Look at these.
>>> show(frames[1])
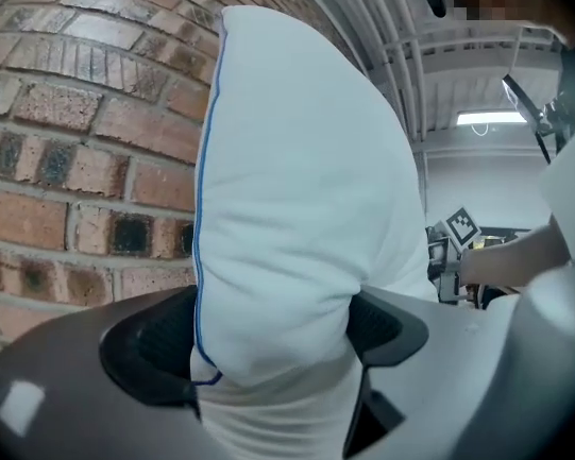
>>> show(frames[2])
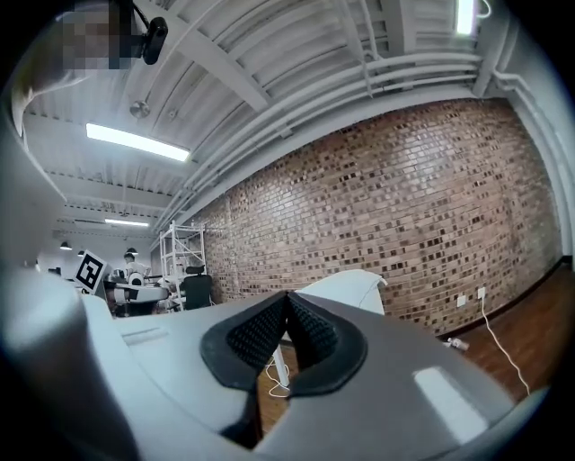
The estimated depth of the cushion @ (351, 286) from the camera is 28.9 in.
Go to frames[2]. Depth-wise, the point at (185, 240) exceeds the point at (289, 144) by 51.0 in.
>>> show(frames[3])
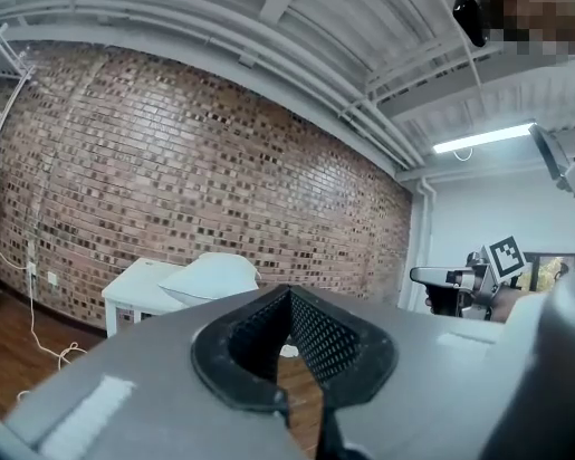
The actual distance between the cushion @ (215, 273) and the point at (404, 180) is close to 119.5 in.
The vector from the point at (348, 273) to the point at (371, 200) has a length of 40.4 in.
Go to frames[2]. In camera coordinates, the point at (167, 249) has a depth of 145.0 in.
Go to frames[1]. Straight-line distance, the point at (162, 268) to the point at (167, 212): 2.7 in.
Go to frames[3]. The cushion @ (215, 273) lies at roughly 28.5 in from the camera.
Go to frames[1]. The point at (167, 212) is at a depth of 6.0 in.
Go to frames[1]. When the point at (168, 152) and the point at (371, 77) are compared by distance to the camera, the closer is the point at (168, 152).
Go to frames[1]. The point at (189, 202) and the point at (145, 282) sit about 4.3 in from each other.
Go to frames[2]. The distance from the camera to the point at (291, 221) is 59.1 in.
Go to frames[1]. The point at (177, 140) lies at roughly 5.8 in from the camera.
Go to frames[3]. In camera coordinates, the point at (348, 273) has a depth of 78.4 in.
